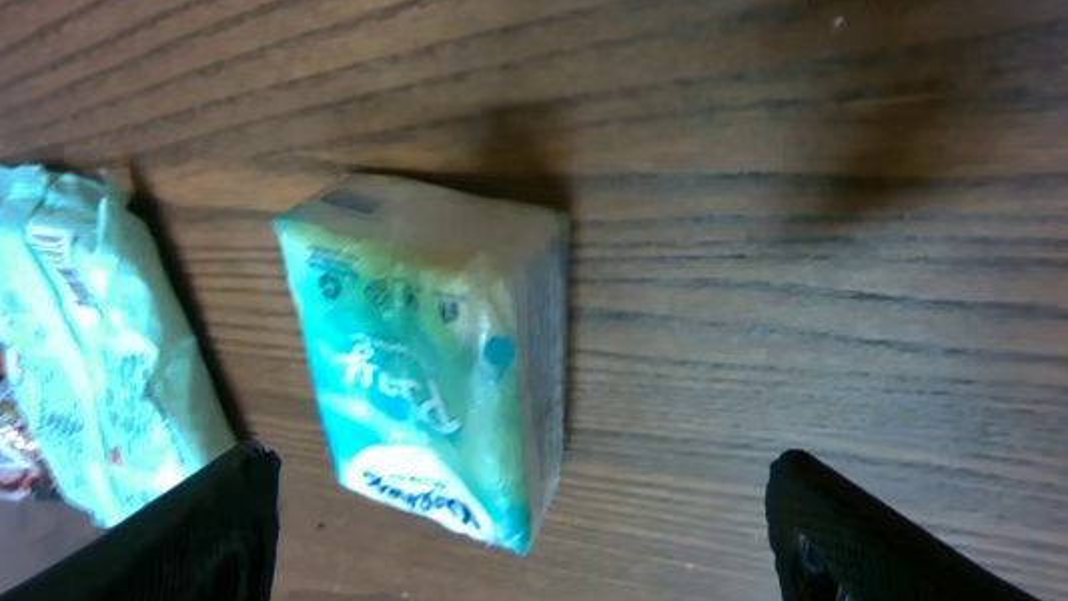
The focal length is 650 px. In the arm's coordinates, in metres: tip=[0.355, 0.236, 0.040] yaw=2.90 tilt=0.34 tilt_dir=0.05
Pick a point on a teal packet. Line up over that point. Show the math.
Teal packet: at (427, 265)
Spot straight below the gripper: (615, 303)
Offset right in the picture ≈ -0.027 m
Offset up in the picture ≈ 0.020 m
Picture right, in the arm's axes = (cos(yaw), sin(yaw)) = (cos(2.90), sin(2.90)) = (-0.971, 0.239)
Picture up, in the arm's axes = (-sin(yaw), cos(yaw)) = (-0.239, -0.971)
Move = offset right · picture right + offset up · picture up = -0.027 · (-0.971, 0.239) + 0.020 · (-0.239, -0.971) = (0.021, -0.026) m
Goal = tip + move = (0.355, 0.236) + (0.021, -0.026) = (0.376, 0.210) m
Distance to move = √(0.021² + (-0.026)²) = 0.033 m
Lined up before the move (within 0.02 m)? 0.033 ≥ 0.02, so no
